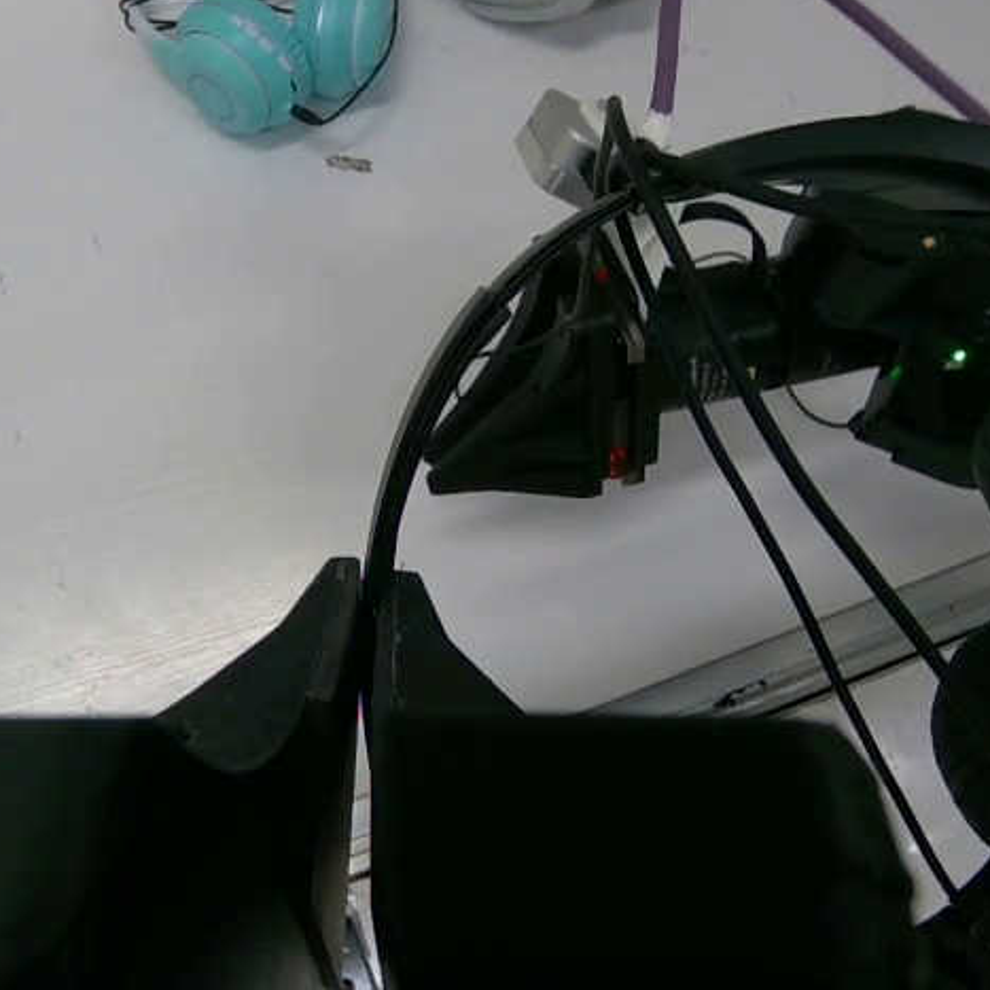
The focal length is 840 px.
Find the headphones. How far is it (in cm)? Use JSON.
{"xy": [249, 66], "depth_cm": 49.4}
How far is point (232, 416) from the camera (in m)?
0.52
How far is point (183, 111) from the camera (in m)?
0.56
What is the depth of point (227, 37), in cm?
48.9
